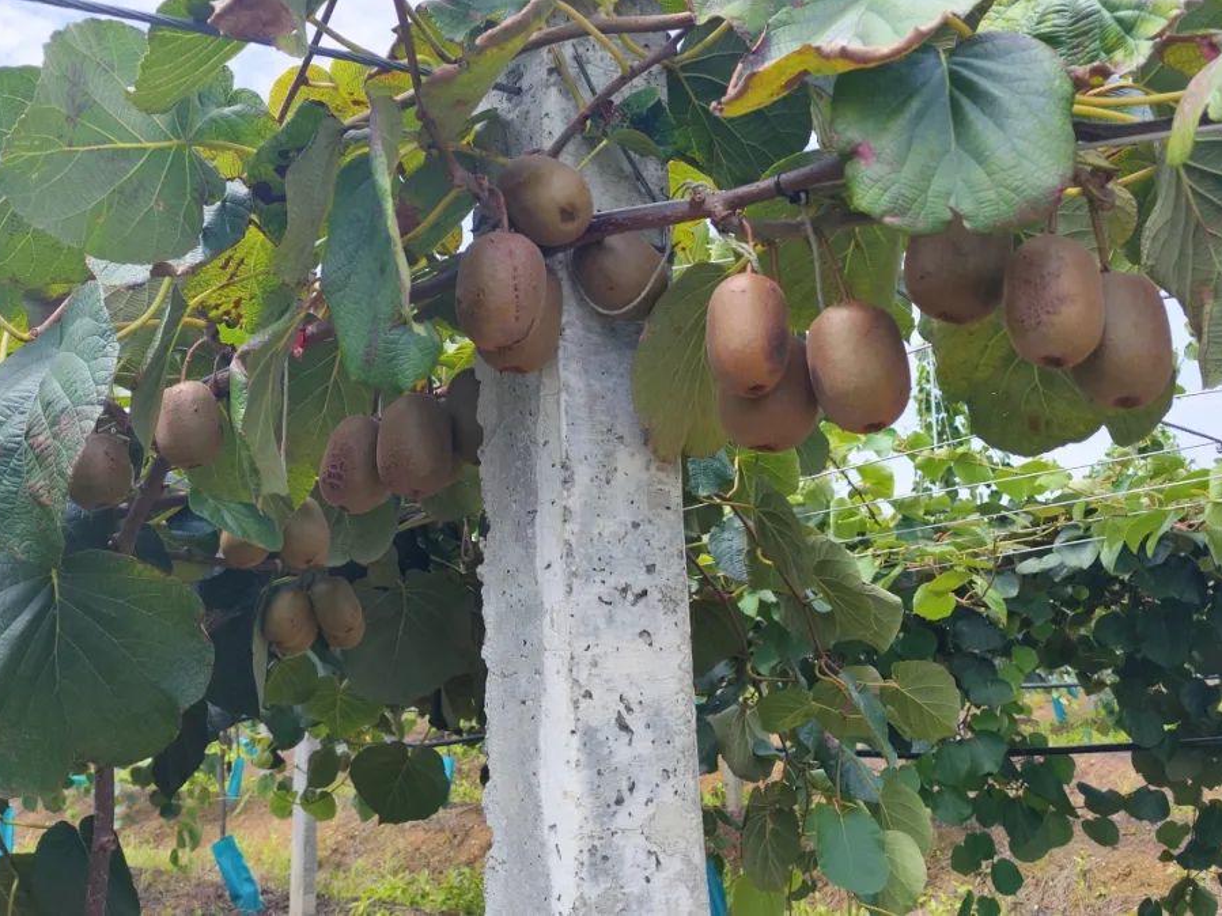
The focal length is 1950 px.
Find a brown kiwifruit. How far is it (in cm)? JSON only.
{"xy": [1128, 345], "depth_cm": 83.6}
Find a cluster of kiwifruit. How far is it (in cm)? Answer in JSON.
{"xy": [1050, 309], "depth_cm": 81.3}
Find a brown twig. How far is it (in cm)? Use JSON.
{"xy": [306, 59], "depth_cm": 91.4}
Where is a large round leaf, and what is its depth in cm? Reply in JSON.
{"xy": [65, 662], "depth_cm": 109.0}
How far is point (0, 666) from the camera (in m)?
1.066
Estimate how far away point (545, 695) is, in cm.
94.0
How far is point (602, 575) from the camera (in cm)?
95.4
